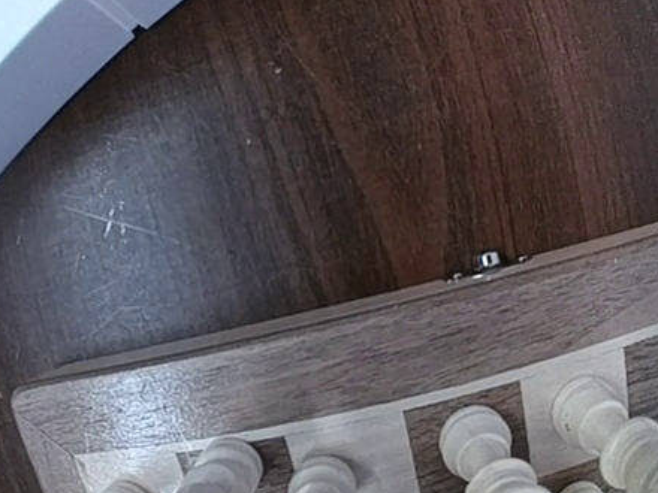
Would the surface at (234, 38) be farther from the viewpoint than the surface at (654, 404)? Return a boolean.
true
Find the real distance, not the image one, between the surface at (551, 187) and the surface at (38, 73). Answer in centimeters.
15.0 cm
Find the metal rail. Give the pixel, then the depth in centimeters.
metal rail not found
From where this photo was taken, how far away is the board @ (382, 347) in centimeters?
12.0 cm
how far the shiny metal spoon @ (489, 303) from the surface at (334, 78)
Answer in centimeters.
not found
